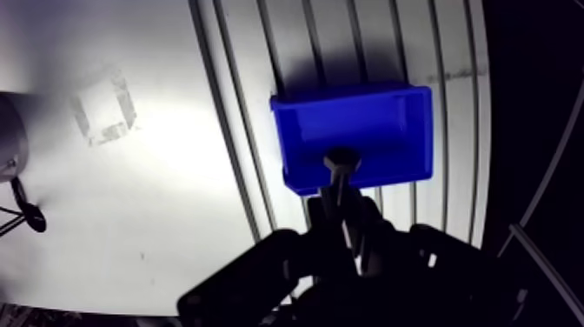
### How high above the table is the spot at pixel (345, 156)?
~23.0 cm

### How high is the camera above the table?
~38.4 cm

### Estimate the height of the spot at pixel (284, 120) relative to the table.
~2.1 cm

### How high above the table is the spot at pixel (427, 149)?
~6.5 cm

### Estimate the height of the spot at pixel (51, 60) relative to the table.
~0.0 cm

